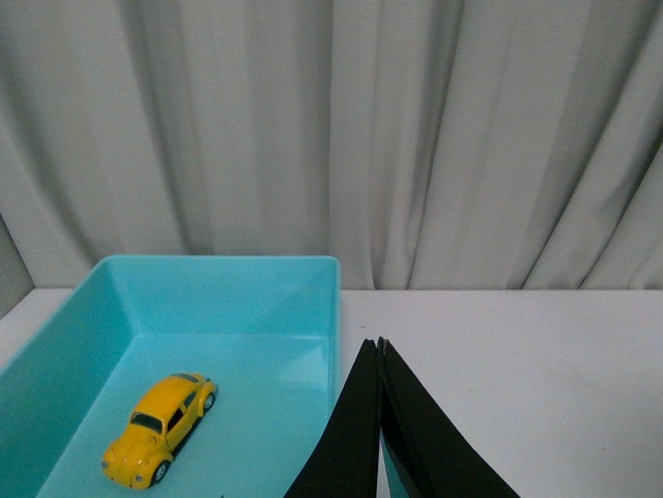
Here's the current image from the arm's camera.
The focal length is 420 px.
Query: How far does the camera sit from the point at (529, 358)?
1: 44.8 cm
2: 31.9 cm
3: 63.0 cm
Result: 1: 44.8 cm
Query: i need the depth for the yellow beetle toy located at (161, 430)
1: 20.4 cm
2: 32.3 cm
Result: 2: 32.3 cm
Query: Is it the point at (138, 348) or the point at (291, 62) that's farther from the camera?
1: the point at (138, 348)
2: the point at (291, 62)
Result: 1: the point at (138, 348)
